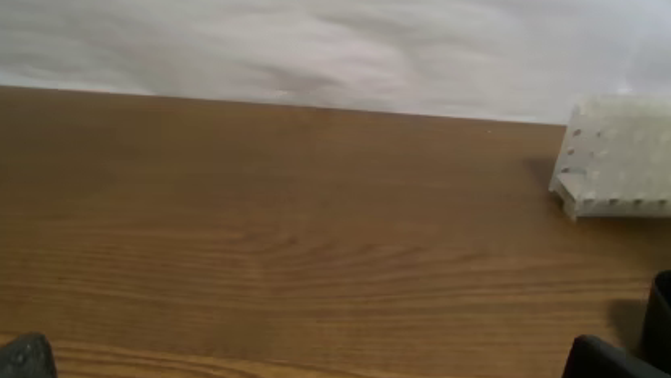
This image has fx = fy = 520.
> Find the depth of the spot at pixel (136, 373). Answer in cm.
29.4
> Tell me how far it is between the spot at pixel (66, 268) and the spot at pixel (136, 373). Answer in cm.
11.5
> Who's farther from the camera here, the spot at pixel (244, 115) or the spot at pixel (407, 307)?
spot at pixel (244, 115)
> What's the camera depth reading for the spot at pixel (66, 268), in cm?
36.3
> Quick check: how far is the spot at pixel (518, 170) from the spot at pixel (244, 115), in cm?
30.5
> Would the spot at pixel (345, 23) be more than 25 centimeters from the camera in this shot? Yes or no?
Yes
